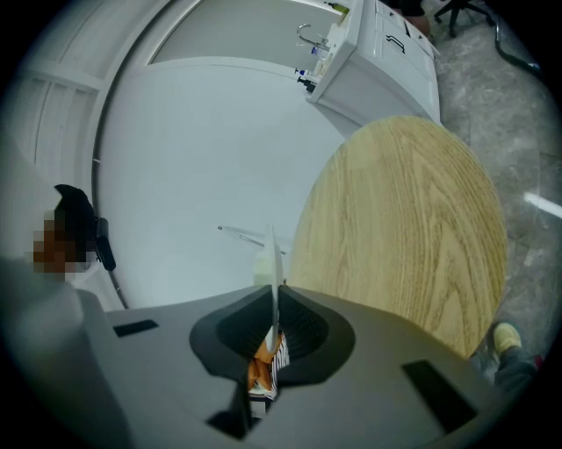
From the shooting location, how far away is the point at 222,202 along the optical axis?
2.849 ft

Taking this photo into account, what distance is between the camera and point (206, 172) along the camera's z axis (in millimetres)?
801

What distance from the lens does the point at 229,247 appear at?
0.972 m

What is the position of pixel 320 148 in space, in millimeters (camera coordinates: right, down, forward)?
(261, -496, 804)

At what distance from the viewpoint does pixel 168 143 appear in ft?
2.324

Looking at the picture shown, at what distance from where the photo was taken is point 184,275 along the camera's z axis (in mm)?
1032

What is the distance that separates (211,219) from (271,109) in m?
0.867

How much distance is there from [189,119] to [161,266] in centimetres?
129.8

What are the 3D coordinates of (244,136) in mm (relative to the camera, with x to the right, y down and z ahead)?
(-236, -557, 752)

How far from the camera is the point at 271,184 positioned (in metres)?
0.857

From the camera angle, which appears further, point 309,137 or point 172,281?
point 172,281

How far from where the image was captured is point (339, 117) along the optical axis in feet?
2.435

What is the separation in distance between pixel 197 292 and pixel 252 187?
3.785 ft

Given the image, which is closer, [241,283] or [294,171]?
[294,171]

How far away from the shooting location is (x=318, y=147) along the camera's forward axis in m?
0.802

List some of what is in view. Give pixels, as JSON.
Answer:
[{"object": "sink", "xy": [322, 63]}, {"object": "plate", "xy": [274, 255]}]

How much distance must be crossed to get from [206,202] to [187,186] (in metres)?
0.189
